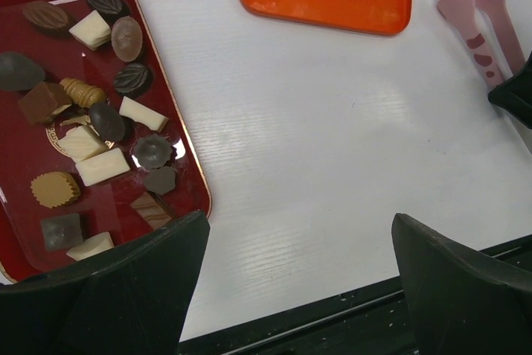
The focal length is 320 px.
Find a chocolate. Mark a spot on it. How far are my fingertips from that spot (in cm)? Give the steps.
Where the fingertips would meet: pixel (300, 218), depth ≈ 14.9 cm
Chocolate: pixel (18, 74), depth ≈ 25.0 cm
Forward = object depth − fingertip depth = 25.0 − 14.9 = 10.1 cm
Right of the fingertips ≈ -22.4 cm
Down from the fingertips ≈ -10.1 cm
Distance = √(forward² + right² + down²) = √(10.1² + (-22.4)² + (-10.1)²) = 26.6 cm
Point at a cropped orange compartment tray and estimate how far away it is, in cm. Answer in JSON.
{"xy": [370, 16], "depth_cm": 34.8}
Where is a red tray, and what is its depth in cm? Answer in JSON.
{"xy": [27, 155], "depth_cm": 26.6}
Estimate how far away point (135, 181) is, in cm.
28.7
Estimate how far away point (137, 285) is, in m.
0.089
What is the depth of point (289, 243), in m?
0.327
